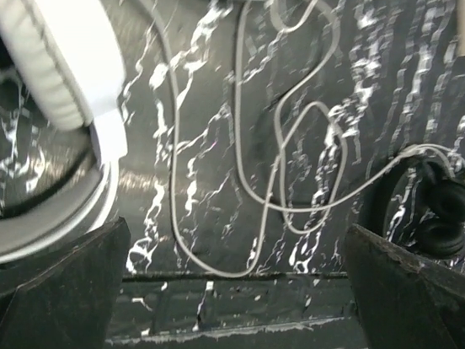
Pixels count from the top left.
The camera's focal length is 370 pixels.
The big white over-ear headphones at pixel (50, 20) sits 14 centimeters from the gripper's fingertips.
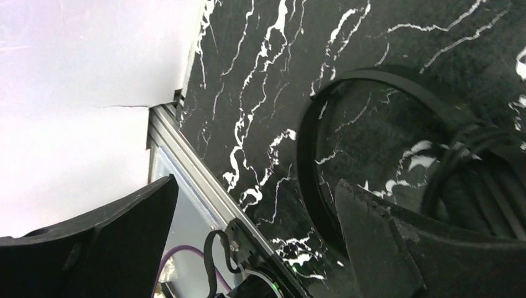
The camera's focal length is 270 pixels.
The black headphones sits 13 centimeters from the gripper's fingertips.
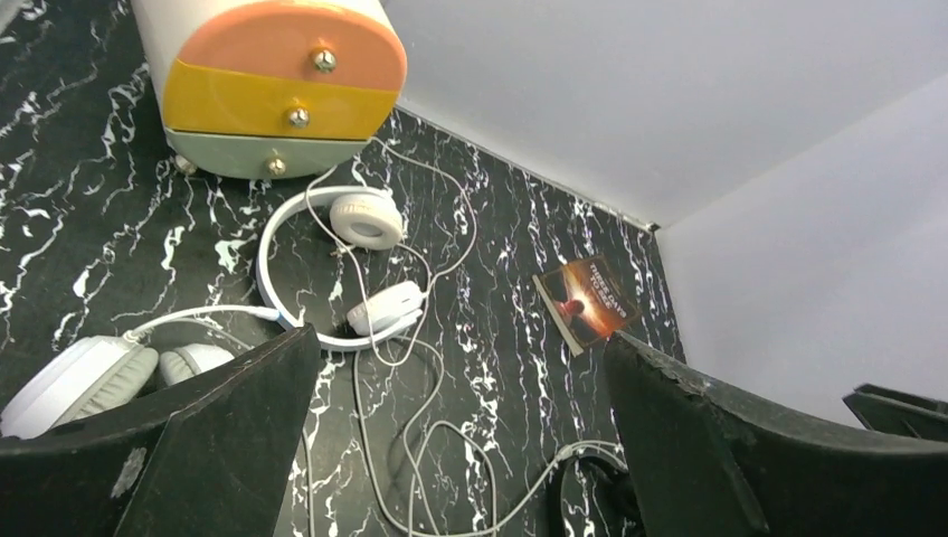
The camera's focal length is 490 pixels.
The big white over-ear headphones at pixel (363, 213) sits 44 centimeters from the gripper's fingertips.
